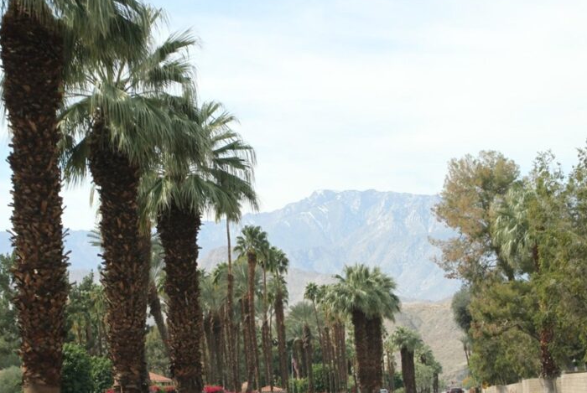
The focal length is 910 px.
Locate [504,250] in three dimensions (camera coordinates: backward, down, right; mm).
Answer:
(-57152, 3330, 13093)

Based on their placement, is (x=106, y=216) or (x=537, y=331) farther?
(x=537, y=331)

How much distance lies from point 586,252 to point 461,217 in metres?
36.3

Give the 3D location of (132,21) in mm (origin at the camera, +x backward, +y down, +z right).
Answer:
(-23042, -4455, -4082)

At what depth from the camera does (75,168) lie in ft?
90.7

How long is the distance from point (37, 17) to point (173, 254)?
1322 centimetres

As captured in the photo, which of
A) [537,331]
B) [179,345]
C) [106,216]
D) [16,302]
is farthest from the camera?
[537,331]

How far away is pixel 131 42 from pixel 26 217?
5366 millimetres

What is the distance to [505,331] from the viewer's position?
6343cm

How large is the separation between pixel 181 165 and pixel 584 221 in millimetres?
15703

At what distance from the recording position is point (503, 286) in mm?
60931

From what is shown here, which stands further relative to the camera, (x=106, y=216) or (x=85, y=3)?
(x=106, y=216)

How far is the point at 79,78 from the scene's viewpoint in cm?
2437

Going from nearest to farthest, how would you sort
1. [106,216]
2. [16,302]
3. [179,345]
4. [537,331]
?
[16,302]
[106,216]
[179,345]
[537,331]

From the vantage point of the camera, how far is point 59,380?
20902mm

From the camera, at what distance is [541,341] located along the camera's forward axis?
5253 cm

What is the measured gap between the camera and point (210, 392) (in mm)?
52855

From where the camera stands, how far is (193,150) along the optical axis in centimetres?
2838

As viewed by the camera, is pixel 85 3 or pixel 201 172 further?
pixel 201 172

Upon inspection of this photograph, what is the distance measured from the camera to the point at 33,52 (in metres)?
21.0

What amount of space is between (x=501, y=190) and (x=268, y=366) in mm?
23069

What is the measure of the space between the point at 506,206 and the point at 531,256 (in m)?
3.88

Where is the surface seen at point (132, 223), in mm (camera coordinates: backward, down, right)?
(-26114, 771, -4614)
